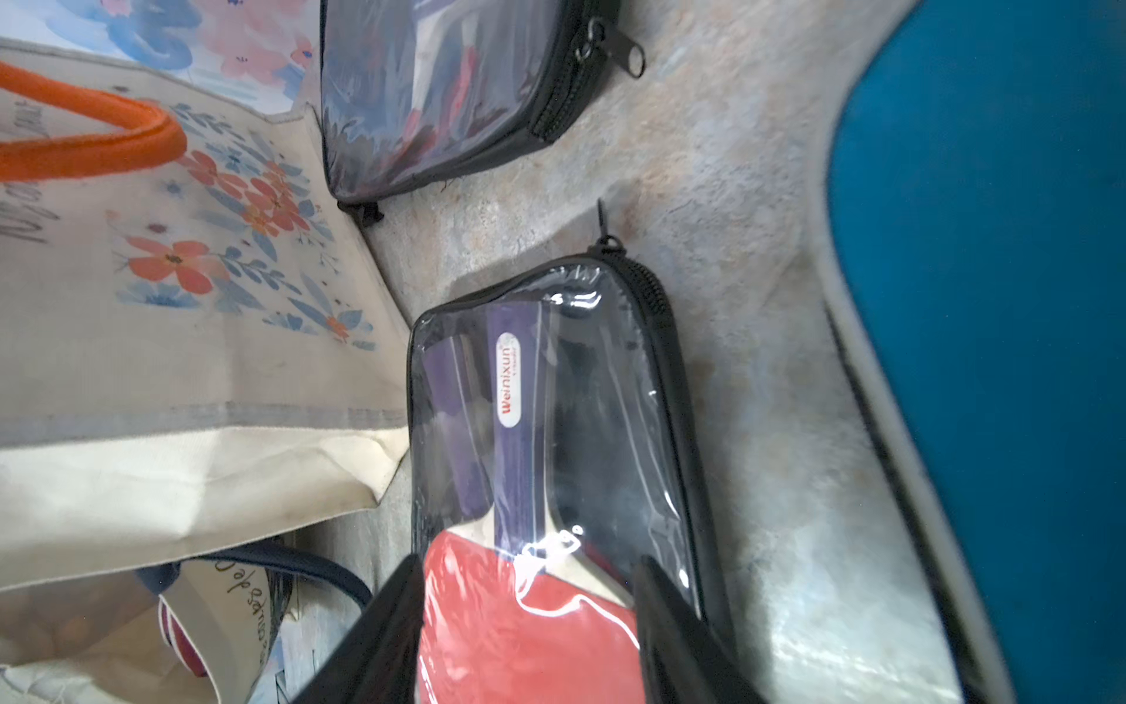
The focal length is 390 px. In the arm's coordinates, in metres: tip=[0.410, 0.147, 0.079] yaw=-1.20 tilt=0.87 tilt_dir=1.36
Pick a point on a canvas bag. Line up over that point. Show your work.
Canvas bag: at (205, 328)
Going straight down, the gripper lands at: (647, 515)
Error right in the image ≈ -0.204 m
Error up in the image ≈ 0.057 m
Image right, in the arm's axes = (cos(yaw), sin(yaw)) = (cos(-1.20), sin(-1.20)) = (0.362, -0.932)
Image up, in the arm's axes = (-sin(yaw), cos(yaw)) = (0.932, 0.362)
Move = error right × image right + error up × image up = -0.204 × (0.362, -0.932) + 0.057 × (0.932, 0.362) = (-0.021, 0.211) m
Goal = tip + move = (0.410, 0.147) + (-0.021, 0.211) = (0.389, 0.358) m
Distance to move = √((-0.021)² + 0.211²) = 0.212 m
Lined up before moving (within 0.02 m)? 0.212 ≥ 0.02, so no
